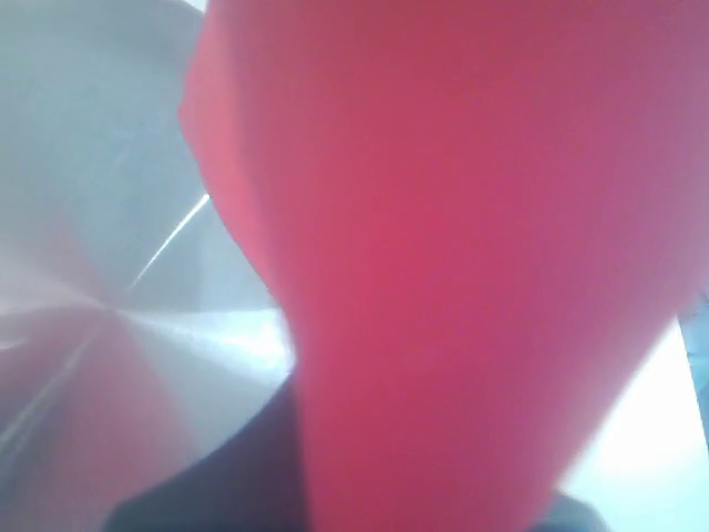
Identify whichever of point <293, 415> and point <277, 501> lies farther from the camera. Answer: point <293, 415>
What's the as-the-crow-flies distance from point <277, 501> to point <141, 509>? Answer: ~1.3 cm
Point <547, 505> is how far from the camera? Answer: ~6.0 cm
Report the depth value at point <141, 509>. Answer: ~5.4 cm
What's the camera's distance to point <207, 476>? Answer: ~6.4 cm
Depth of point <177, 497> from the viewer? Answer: ~5.7 cm
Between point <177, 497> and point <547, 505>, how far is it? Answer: ~3.9 cm
